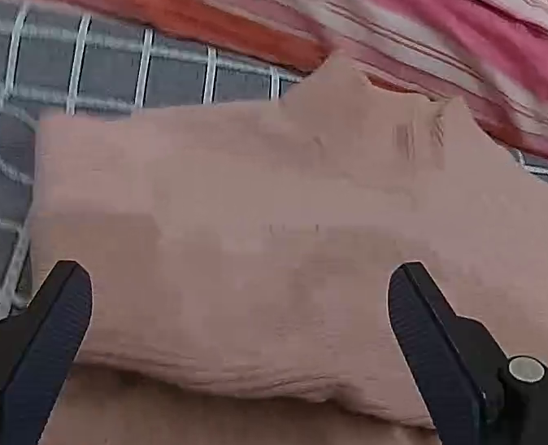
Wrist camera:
Input: Determine whether the spot at pixel 497,181 is positioned farther from the camera than the spot at pixel 98,425. Reply YES or NO.
Output: YES
Input: what depth is the spot at pixel 529,377 at
Output: 77 millimeters
Input: What depth does the camera see the spot at pixel 127,119 at?
Output: 266 millimeters
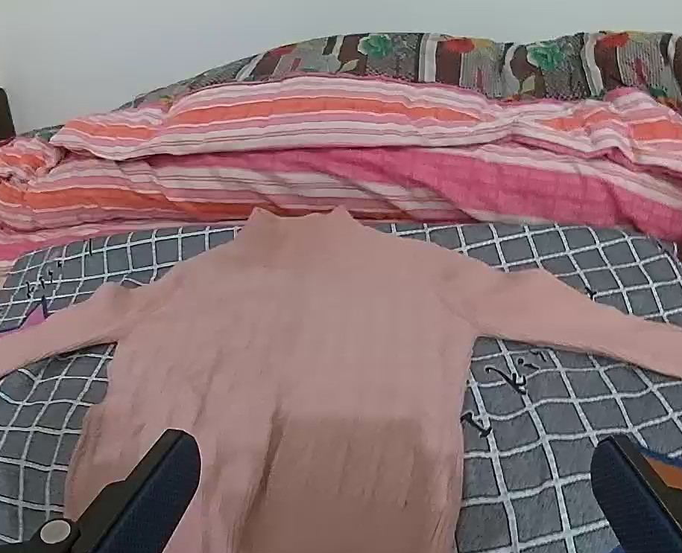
Input: Determine whether the spot at pixel 220,542 is positioned farther from the camera than the spot at pixel 29,389. Reply YES or NO.
Output: NO
Input: what depth is the spot at pixel 161,424 at
Output: 353 millimeters
Input: What depth does the camera see the spot at pixel 594,514 at?
Output: 248 millimeters
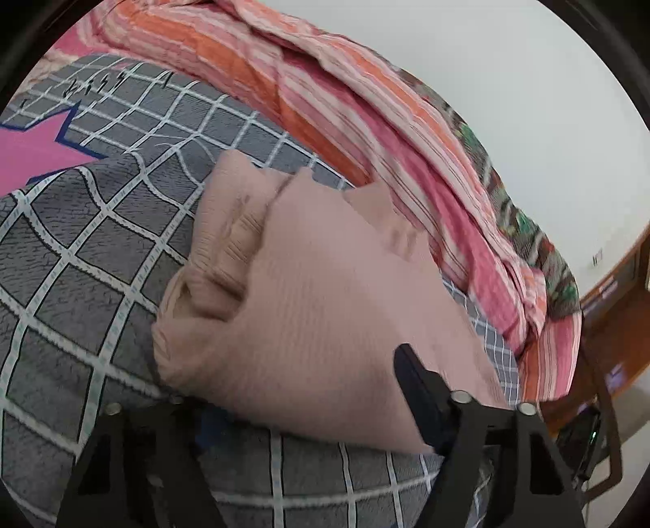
Input: Determine whether the spot at pixel 495,340 is positioned farther from the camera than the spot at pixel 437,200. Reply YES or NO.
Output: YES
Input: what depth is the spot at pixel 137,116 at
Output: 153 millimeters
Input: What depth does the camera see the spot at pixel 269,479 at?
Output: 83 millimeters
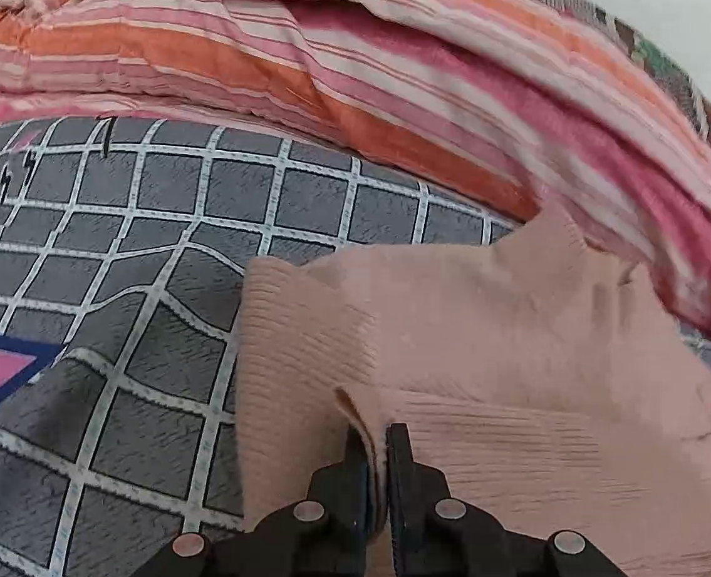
Input: Determine whether the spot at pixel 251,378 is positioned farther from the camera than the spot at pixel 366,245. Reply YES or NO.
Output: NO
Input: what depth is the spot at pixel 333,389 at
Output: 119 millimeters
Input: What depth does the camera see the spot at pixel 86,519 at?
Output: 84 millimeters
